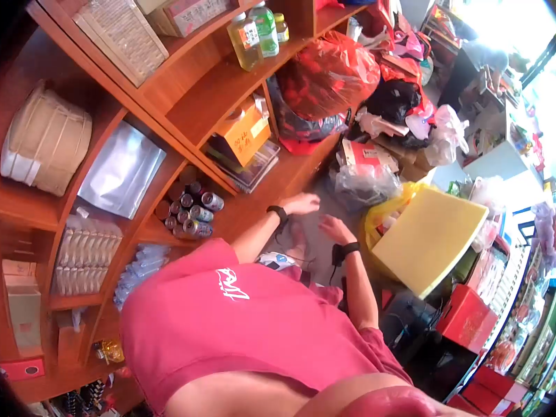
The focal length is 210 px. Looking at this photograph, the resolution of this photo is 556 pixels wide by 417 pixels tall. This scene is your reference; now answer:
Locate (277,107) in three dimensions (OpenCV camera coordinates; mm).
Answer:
(-5, -398, 776)

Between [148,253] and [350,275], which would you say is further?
[148,253]

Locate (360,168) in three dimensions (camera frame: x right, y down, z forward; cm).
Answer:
(45.2, -22.0, 109.6)

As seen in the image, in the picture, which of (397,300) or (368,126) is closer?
(397,300)

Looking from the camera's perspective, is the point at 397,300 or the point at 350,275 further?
the point at 397,300

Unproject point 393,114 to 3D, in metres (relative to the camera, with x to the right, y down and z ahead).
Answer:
(0.988, -0.808, 1.503)

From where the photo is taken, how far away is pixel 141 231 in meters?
0.778

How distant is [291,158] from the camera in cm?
95.1

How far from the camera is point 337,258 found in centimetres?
64.3

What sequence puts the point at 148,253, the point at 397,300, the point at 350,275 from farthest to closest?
1. the point at 148,253
2. the point at 397,300
3. the point at 350,275

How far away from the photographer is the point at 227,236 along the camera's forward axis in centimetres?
95.5

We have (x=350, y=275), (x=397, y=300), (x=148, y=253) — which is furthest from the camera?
(x=148, y=253)

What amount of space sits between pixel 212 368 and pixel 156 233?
31.33 inches

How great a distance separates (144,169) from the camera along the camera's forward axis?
51.5cm

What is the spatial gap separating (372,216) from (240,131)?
0.862 m

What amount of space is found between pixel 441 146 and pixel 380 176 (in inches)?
21.99

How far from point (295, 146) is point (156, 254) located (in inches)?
31.46

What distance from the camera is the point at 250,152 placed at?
84.5cm

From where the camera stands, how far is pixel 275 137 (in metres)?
0.917

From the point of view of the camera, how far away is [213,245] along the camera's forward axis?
1.411ft

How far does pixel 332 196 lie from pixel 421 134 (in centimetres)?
82.9

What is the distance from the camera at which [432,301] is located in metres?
0.851

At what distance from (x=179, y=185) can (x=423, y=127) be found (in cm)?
147.6
